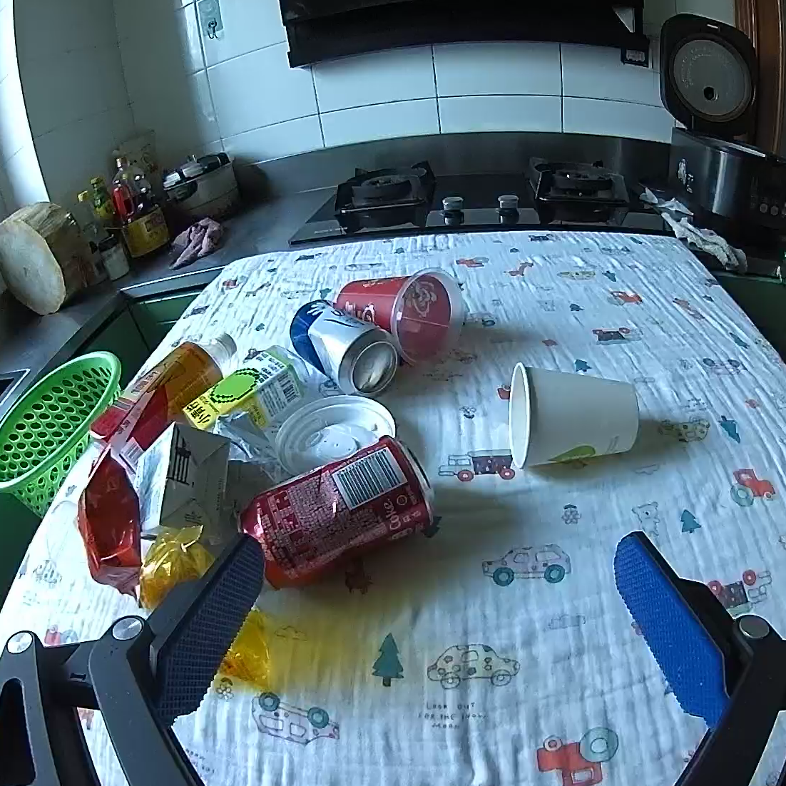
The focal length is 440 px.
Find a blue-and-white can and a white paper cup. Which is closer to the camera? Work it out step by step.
Blue-and-white can: at (344, 350), depth: about 34.5 cm
White paper cup: at (573, 418), depth: about 27.9 cm
Compare the depths: 27.9 < 34.5
Answer: white paper cup
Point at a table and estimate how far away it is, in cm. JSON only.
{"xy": [580, 749], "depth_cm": 17.2}
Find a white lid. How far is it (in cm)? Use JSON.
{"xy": [334, 429], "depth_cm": 36.2}
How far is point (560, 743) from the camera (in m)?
0.18
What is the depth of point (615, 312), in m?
0.46
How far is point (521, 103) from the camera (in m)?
0.92
